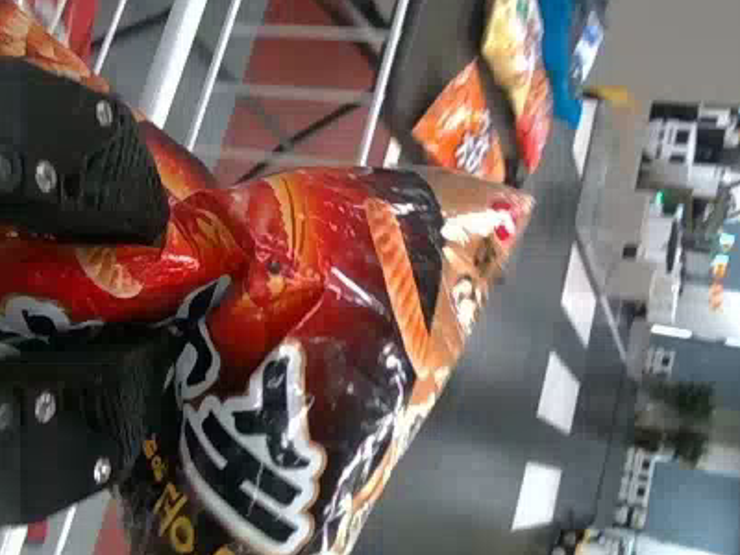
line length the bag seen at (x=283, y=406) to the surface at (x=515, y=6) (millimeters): 1053
